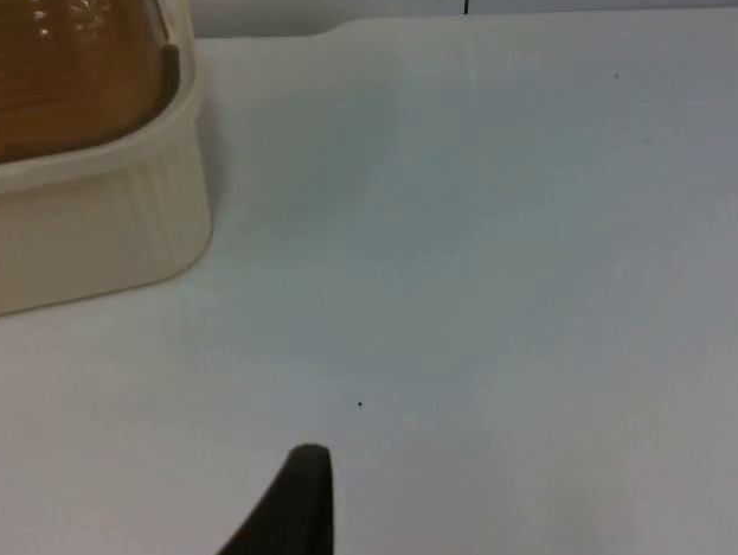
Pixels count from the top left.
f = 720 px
- So how far away from us is the spot at (x=295, y=24) in this picture, in millimeters? No need to be exact. Tell me briefly.
- 756 mm, roughly.
- I want to know how far the spot at (x=369, y=498) is from the camera. Measure in millimeters. No need to be exact. Answer in a sentence.
- The spot at (x=369, y=498) sits about 408 mm away.
- Estimate how far from the lens the spot at (x=172, y=329) is. Measure in millimeters. No need to be exact. Tell me briefly.
- Roughly 492 mm from the viewpoint.
- The spot at (x=509, y=294) is how far from the spot at (x=295, y=24), in millimeters? No need to be exact. Tell me briefly.
- Around 409 mm.
